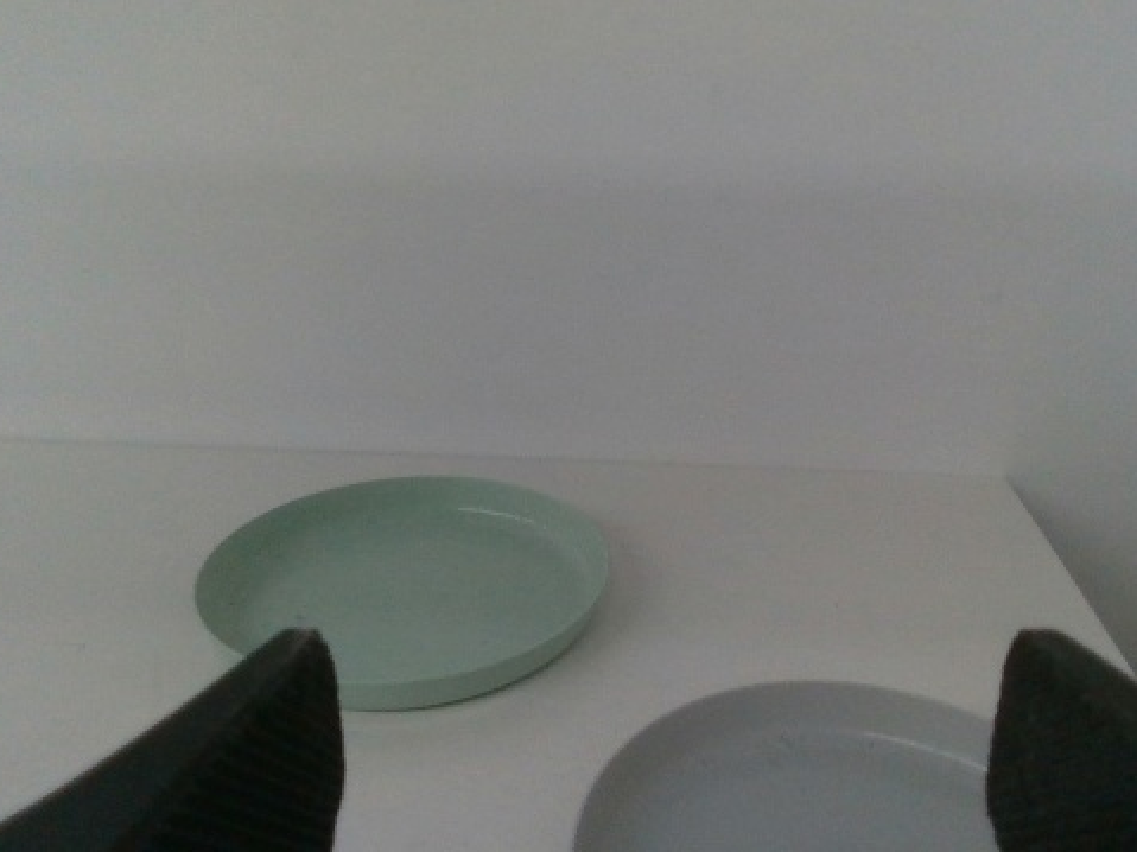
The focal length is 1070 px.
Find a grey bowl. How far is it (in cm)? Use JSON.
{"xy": [803, 770], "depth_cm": 40.9}
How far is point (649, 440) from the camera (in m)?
0.68
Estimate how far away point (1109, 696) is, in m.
0.10
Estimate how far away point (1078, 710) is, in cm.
9.8
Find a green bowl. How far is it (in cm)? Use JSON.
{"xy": [409, 587], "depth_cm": 52.9}
